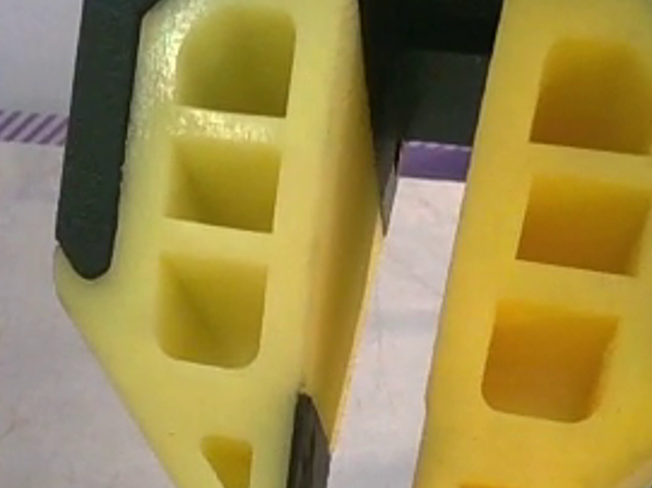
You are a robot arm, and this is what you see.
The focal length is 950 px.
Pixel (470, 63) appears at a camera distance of 132 millimetres.
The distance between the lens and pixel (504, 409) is 89 millimetres.
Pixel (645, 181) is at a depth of 81 millimetres.
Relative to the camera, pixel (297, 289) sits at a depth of 88 millimetres.
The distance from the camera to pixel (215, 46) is 94 millimetres.
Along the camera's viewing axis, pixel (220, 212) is 97 millimetres out.
